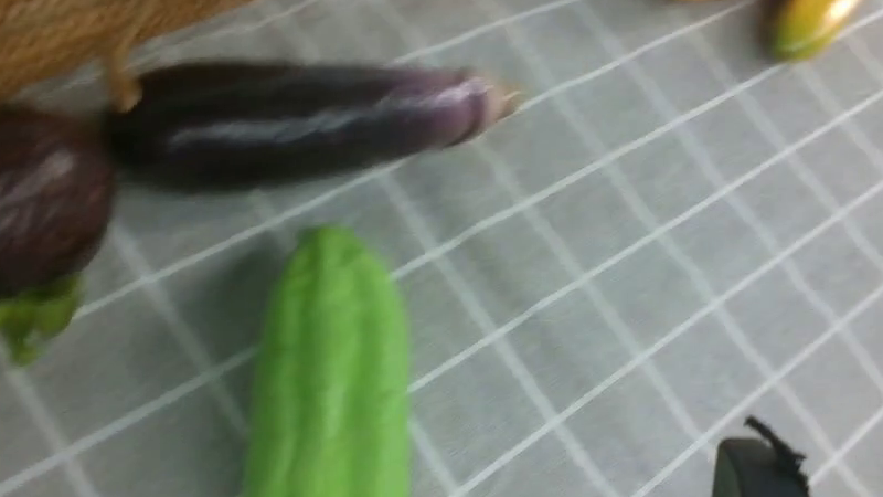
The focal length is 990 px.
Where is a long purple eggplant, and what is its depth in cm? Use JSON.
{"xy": [235, 126], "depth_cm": 32.3}
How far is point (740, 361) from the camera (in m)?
0.406
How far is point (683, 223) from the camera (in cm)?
43.2
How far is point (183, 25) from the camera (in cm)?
36.8
